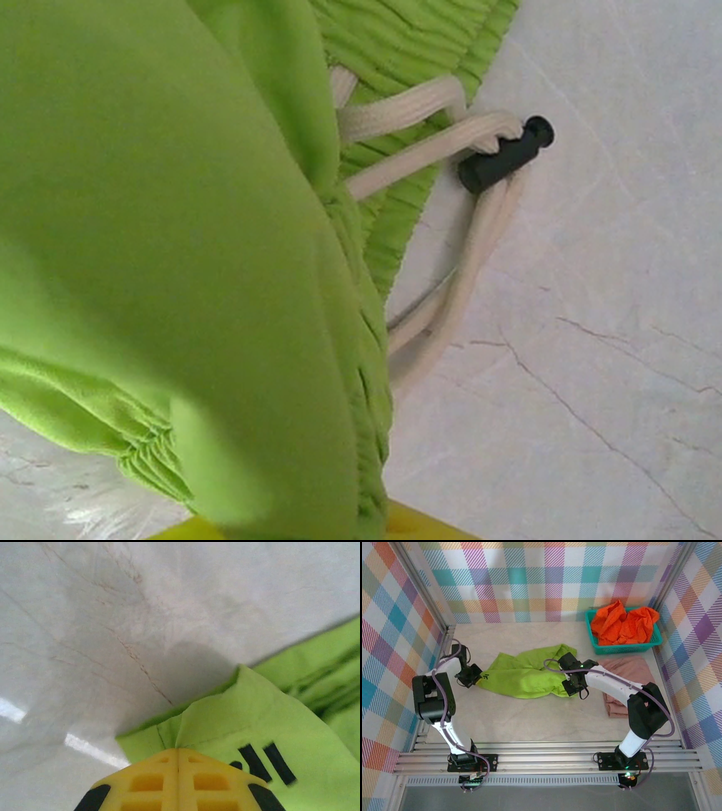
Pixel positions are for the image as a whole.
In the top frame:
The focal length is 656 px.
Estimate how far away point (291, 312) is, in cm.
6.1
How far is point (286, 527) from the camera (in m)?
0.06
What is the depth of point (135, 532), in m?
0.17
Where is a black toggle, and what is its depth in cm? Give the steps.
Pixel: (506, 154)
Endpoints: (461, 183), (551, 126)
Apparent size = √((551 - 461)² + (183 - 126)²) = 107 px
Actual size ≈ 2.6 cm
Distance = focal length × actual size / apparent size = 656 × 2.6 / 107 = 15.9 cm
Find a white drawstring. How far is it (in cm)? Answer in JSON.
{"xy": [431, 150], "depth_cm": 14.6}
